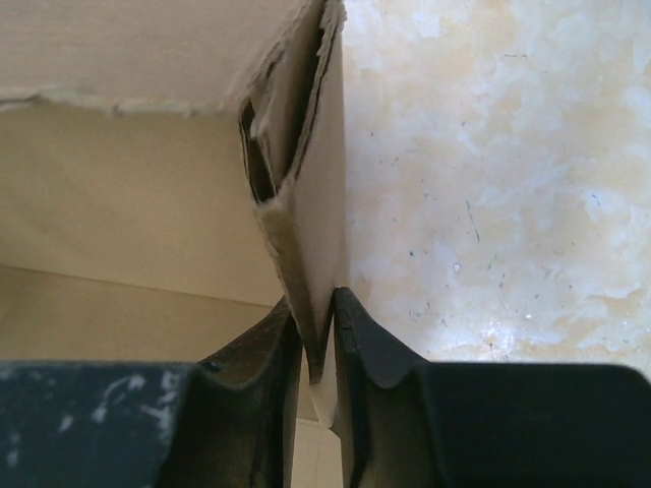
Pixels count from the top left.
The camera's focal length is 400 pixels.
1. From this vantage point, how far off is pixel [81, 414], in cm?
3.1 cm.
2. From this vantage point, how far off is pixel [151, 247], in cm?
22.4 cm.
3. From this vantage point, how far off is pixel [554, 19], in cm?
22.7 cm.
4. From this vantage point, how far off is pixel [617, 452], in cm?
3.0 cm.
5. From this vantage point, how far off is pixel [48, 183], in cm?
20.2 cm.
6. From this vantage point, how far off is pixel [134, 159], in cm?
18.3 cm.
